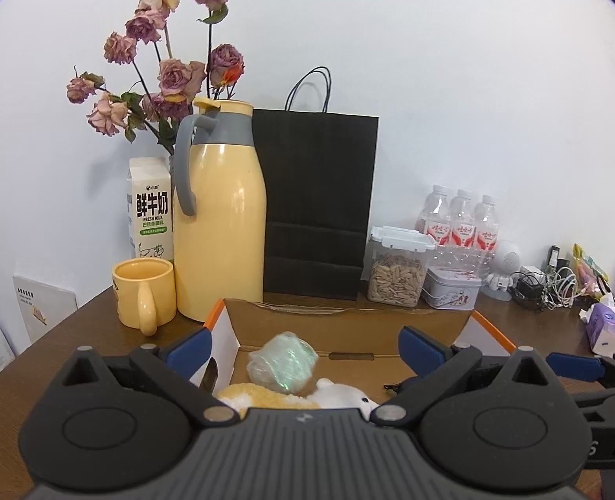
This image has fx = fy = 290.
**Question:** Who's closer to the camera, point (219,83) or point (257,132)? Use a full sentence.
**Answer:** Between point (219,83) and point (257,132), the lens is nearest to point (219,83).

**Question:** Which of point (524,175) and point (445,375) is the camera farther from? Use a full sentence.
**Answer:** Of point (524,175) and point (445,375), the camera is farther from point (524,175).

**Question:** How far away from the viewer does point (400,96) sit? Roughly is fine. Use a full sentence.
**Answer:** In this image, the depth of point (400,96) is roughly 0.54 meters.

**Question:** What depth does the camera see point (120,56) at? Roughly is fine. Use a full sentence.
**Answer:** Looking through the camera, point (120,56) is about 0.35 meters away.

